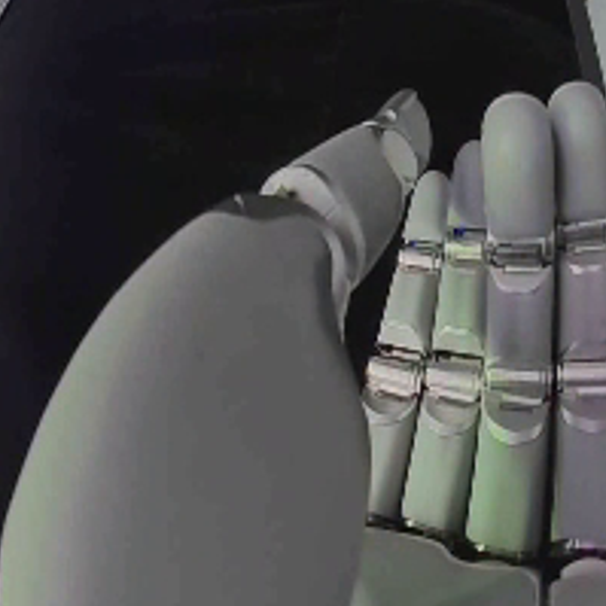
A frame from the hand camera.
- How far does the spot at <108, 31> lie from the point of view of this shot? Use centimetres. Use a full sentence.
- The spot at <108, 31> appears at a camera distance of 89.9 cm.
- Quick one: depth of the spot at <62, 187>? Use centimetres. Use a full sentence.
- Relative to the camera, the spot at <62, 187> sits at a depth of 81.8 cm.
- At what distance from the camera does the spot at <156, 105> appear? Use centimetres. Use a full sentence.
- Looking through the camera, the spot at <156, 105> is about 78.7 cm away.
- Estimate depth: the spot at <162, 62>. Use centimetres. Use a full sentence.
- The estimated depth of the spot at <162, 62> from the camera is 81.1 cm.
